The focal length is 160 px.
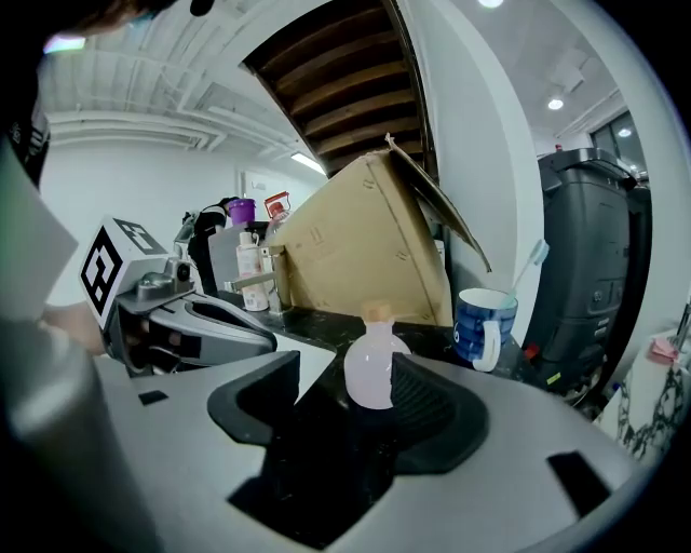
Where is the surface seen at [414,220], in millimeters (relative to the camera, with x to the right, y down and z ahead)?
(108, -84, 245)

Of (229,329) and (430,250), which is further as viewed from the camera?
(430,250)

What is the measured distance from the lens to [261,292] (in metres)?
0.409

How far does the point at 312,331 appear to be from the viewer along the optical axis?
31.3 cm

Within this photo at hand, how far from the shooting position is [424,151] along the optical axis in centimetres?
142.2

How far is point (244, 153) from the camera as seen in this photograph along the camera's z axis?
2017 mm

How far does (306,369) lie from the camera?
223 mm

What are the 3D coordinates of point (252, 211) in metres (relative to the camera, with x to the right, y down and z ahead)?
(-0.566, -0.372, 0.861)

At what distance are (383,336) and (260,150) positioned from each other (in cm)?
328.5

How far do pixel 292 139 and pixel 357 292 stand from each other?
2.853 metres

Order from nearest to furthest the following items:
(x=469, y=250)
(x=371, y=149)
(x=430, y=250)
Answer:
1. (x=430, y=250)
2. (x=469, y=250)
3. (x=371, y=149)

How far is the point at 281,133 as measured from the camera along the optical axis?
1816 mm

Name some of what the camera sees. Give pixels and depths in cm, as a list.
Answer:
- bottle (375, 372): 14.6 cm

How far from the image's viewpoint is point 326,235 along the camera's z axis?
12.05 inches

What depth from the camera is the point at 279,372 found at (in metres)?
0.068

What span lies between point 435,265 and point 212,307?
350 millimetres

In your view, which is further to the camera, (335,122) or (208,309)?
(335,122)

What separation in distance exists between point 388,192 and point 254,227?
68.0cm
